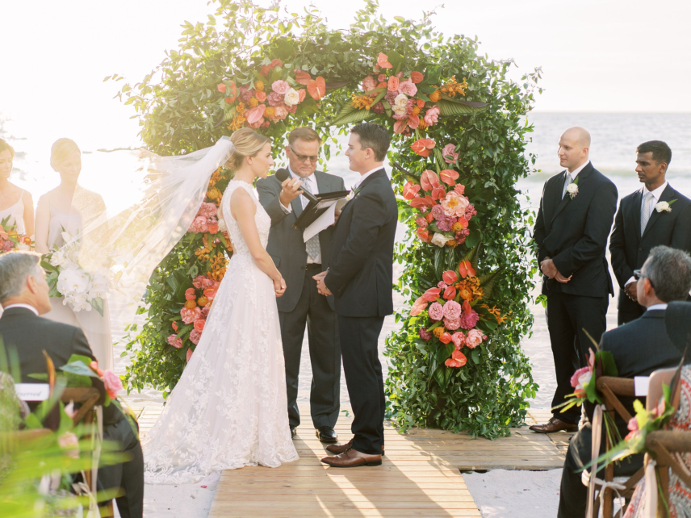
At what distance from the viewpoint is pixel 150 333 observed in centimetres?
557

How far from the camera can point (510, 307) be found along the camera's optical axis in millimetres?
5621

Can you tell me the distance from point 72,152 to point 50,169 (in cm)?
20

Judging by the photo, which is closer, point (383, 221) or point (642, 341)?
point (642, 341)

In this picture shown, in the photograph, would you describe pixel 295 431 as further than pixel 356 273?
Yes

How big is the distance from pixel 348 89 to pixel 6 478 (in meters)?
4.57

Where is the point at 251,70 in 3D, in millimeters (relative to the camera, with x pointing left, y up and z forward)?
(694, 1393, 5417)

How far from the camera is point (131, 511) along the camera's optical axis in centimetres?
359

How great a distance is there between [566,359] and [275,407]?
2323 mm

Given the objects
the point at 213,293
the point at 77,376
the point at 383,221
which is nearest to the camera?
the point at 77,376

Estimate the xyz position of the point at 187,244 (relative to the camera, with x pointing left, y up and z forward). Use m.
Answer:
(1.17, 0.11, 5.45)

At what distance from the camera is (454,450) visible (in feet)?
17.2

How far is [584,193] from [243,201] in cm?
255

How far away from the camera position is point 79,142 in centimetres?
528

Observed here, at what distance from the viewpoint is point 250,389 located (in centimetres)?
473

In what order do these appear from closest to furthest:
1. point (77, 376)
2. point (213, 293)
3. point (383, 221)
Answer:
point (77, 376) < point (383, 221) < point (213, 293)

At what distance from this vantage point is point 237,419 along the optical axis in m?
4.71

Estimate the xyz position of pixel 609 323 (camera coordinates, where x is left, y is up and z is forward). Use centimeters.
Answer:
(-374, -92, 1087)

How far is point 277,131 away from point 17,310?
9.66ft

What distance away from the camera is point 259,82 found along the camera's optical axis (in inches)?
210

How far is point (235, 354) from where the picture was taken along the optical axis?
472cm

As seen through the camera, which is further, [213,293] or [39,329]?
[213,293]

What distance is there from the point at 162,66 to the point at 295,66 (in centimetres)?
99
